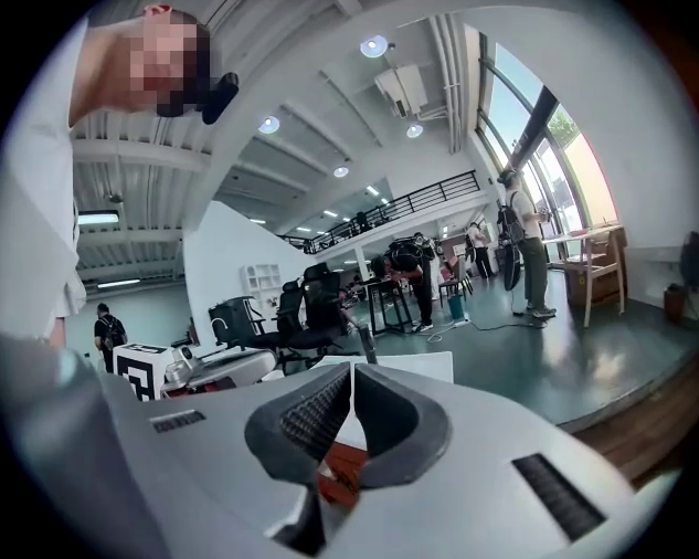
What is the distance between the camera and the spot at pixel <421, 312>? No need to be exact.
7 feet

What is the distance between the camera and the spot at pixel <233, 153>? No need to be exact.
4 feet

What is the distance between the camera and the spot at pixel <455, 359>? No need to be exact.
4 feet

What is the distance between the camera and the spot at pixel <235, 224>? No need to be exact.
12 feet

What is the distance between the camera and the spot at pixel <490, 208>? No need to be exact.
14 feet

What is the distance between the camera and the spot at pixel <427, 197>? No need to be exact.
18 feet

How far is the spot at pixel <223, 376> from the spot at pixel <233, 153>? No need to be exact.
7 feet

